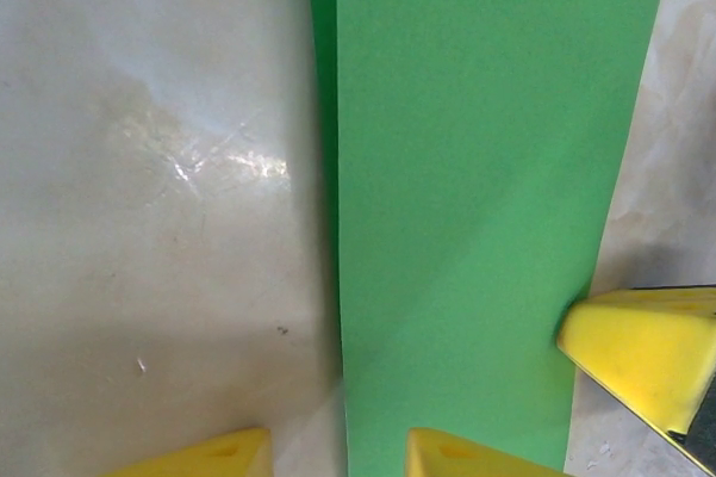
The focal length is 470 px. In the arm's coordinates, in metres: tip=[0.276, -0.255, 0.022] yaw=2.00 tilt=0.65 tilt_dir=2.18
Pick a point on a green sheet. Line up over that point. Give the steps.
Green sheet: at (487, 98)
Going straight down, the gripper lands at: (316, 428)
Gap right in the image ≈ 0.044 m
Gap up in the image ≈ 0.067 m
Image right, in the arm's axes = (cos(yaw), sin(yaw)) = (cos(2.00), sin(2.00)) = (-0.416, 0.909)
Image up, in the arm's axes = (-sin(yaw), cos(yaw)) = (-0.909, -0.416)
Move = gap right * image right + gap up * image up = 0.044 * (-0.416, 0.909) + 0.067 * (-0.909, -0.416) = (-0.079, 0.012) m
New position = tip + move = (0.276, -0.255) + (-0.079, 0.012) = (0.197, -0.243) m
Distance to move = sqrt((-0.079)^2 + 0.012^2) = 0.080 m
Lined up already (within 0.02 m)? 0.080 >= 0.02, so no
